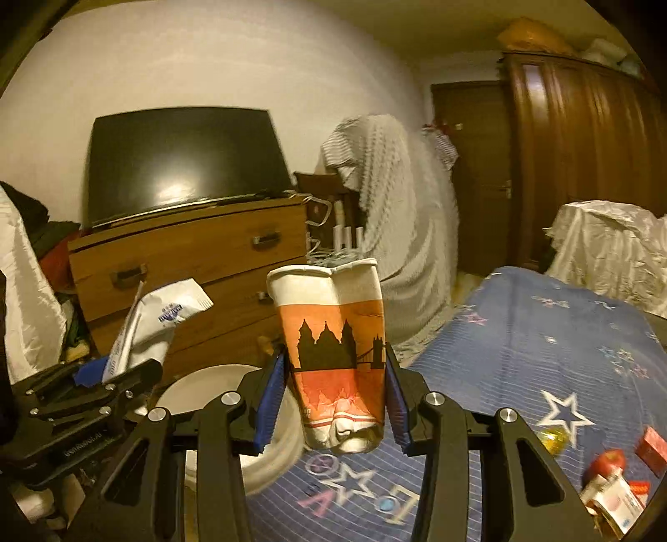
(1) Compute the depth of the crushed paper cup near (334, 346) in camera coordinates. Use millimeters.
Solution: 116
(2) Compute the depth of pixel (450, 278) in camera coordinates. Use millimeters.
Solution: 1683
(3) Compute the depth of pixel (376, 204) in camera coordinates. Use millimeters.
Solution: 1279
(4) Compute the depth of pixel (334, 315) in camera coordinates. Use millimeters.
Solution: 120
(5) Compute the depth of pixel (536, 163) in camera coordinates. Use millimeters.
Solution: 1278
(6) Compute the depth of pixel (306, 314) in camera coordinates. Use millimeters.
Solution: 115
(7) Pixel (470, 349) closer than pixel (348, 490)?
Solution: nope
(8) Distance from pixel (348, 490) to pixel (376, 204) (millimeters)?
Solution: 1257
